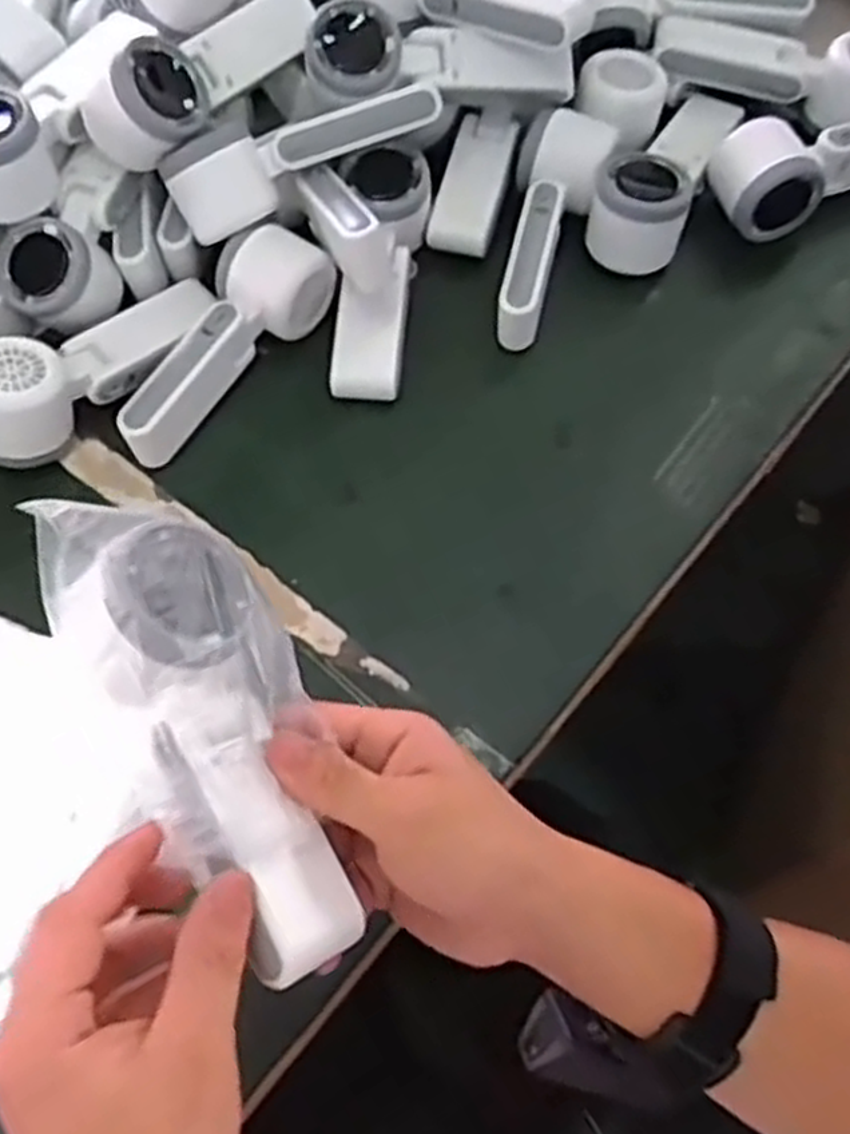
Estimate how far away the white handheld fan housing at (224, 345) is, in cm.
58.7
